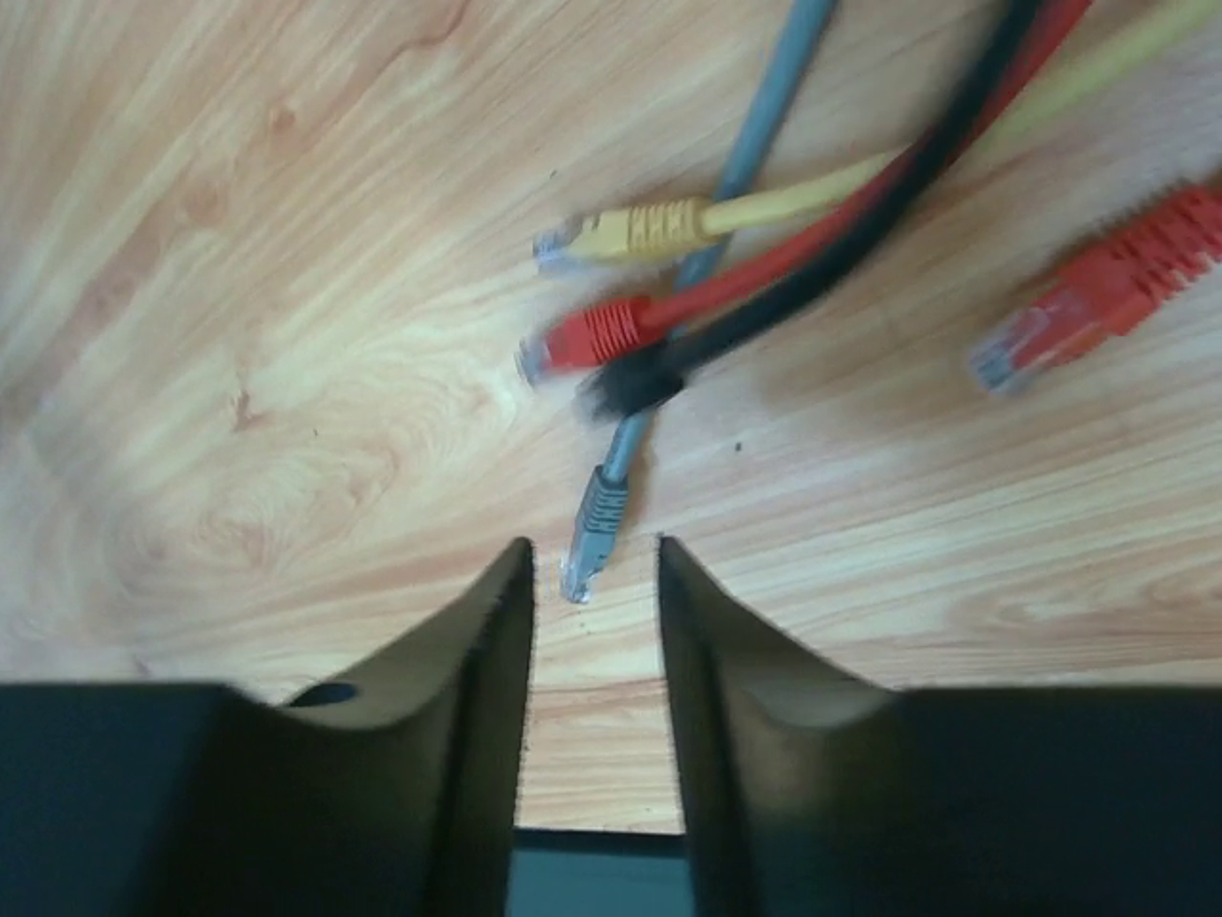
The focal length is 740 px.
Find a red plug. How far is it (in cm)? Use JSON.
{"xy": [1127, 276], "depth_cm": 11.6}
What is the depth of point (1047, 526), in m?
0.153
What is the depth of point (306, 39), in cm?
18.1
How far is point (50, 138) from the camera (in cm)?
24.5
